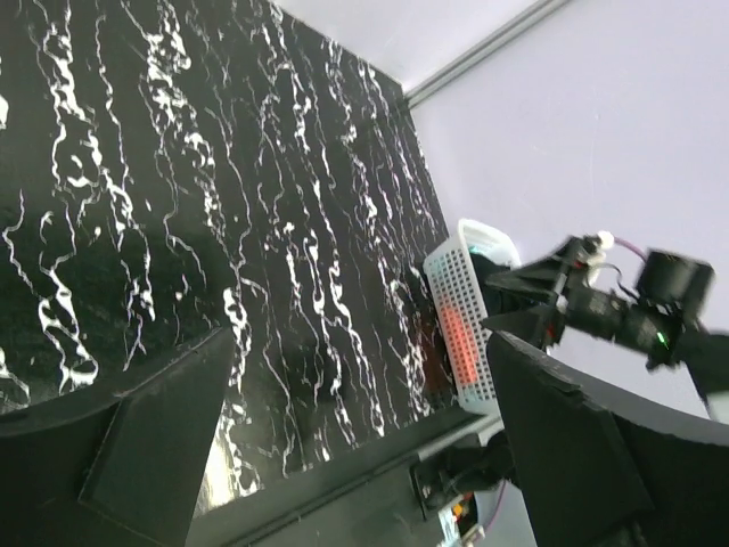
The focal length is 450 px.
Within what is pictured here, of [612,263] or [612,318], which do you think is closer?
[612,318]

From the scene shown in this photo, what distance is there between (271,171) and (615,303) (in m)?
0.45

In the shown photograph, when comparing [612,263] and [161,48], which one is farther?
[612,263]

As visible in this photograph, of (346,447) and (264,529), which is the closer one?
(264,529)

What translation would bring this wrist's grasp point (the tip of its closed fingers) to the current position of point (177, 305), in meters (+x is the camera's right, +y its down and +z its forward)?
(-0.180, 0.008, 0.276)

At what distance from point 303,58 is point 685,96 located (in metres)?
0.66

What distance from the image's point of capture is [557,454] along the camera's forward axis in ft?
0.31

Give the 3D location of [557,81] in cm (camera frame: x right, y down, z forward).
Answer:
(38.2, -39.2, 87.9)

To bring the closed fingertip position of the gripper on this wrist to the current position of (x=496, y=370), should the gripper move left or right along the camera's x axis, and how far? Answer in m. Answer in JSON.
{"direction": "right", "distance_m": 0.043}

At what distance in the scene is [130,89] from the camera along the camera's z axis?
466mm

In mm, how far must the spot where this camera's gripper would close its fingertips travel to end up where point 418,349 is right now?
581

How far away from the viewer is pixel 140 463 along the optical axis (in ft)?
0.29

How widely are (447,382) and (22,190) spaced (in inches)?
24.53

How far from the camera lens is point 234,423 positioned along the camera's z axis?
1.412 ft

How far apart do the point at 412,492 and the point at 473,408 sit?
212 millimetres

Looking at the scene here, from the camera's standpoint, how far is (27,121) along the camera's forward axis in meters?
0.38

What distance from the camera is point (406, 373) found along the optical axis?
2.198 ft

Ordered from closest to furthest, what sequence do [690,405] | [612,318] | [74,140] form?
[74,140]
[612,318]
[690,405]

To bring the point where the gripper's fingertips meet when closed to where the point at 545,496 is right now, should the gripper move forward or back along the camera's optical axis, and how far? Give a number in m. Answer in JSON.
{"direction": "back", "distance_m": 0.047}

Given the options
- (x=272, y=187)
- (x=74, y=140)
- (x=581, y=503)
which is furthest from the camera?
(x=272, y=187)

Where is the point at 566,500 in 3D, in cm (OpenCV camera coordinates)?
(4.1, 4.6, 9.1)

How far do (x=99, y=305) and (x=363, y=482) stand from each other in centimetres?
35.4

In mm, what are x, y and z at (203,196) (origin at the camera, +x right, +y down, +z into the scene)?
(-181, -90, 492)

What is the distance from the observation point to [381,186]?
0.80 meters

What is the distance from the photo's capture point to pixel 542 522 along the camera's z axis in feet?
0.34

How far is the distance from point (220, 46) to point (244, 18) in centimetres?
9.6

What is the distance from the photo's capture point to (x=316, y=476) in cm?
48.4
